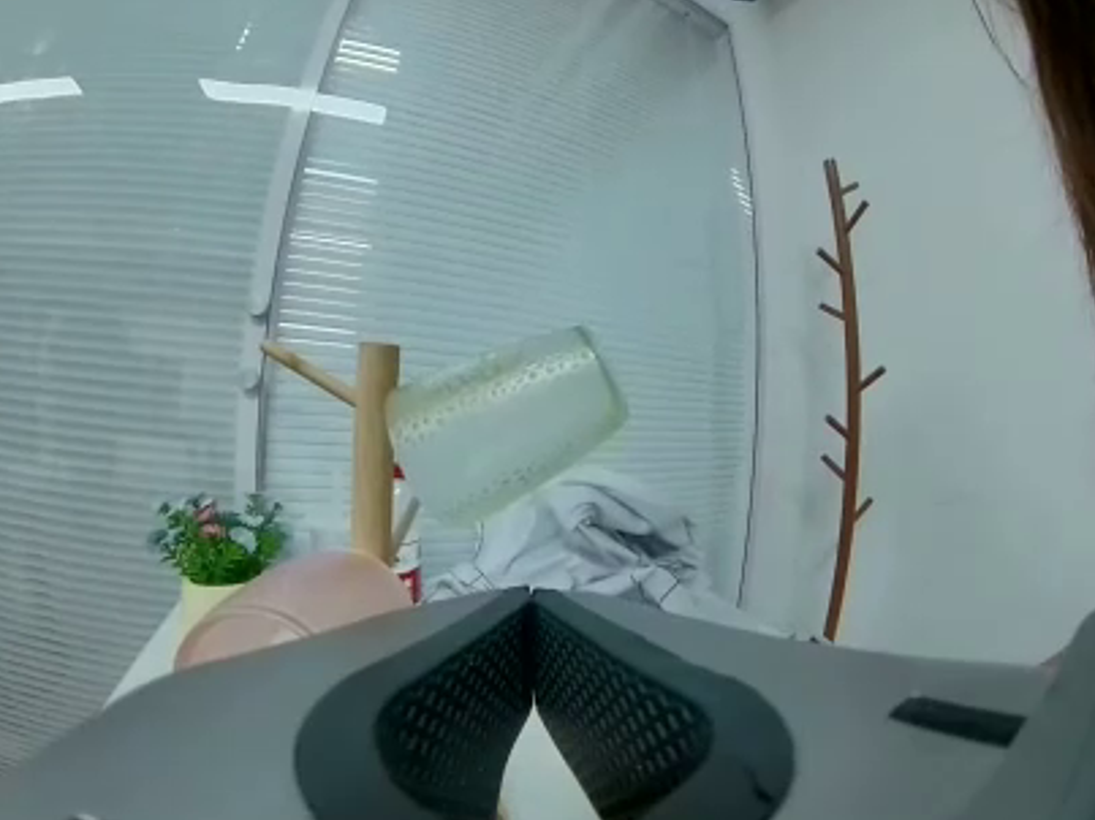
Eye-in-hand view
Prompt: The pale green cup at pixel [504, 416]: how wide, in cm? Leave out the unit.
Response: 6.5

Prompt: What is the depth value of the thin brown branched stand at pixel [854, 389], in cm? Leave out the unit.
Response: 81.3

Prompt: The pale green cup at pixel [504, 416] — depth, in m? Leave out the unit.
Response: 0.170

